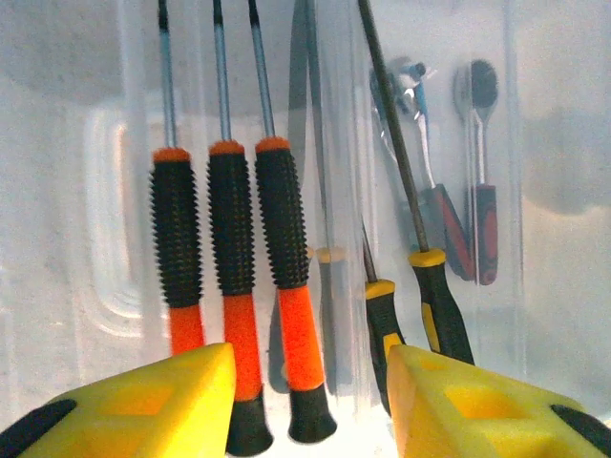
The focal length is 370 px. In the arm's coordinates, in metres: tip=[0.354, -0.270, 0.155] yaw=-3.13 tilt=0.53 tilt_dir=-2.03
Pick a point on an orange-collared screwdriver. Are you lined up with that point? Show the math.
Orange-collared screwdriver: pixel (312, 424)
Spot straight below the gripper: (292, 338)
Error right in the image ~ 0.006 m
Error up in the image ~ -0.027 m
Image right, in the arm's axes = (cos(yaw), sin(yaw)) = (cos(-3.13), sin(-3.13)) = (-1.000, -0.012)
Image up, in the arm's axes = (-sin(yaw), cos(yaw)) = (0.012, -1.000)
Move = error right * image right + error up * image up = 0.006 * (-1.000, -0.012) + (-0.027) * (0.012, -1.000) = (-0.006, 0.027) m
Goal = tip + move = (0.354, -0.270) + (-0.006, 0.027) = (0.348, -0.243) m
Length of the move = sqrt((-0.006)**2 + 0.027**2) = 0.028 m
Lined up (within 0.02 m)? 0.028 >= 0.02, so no
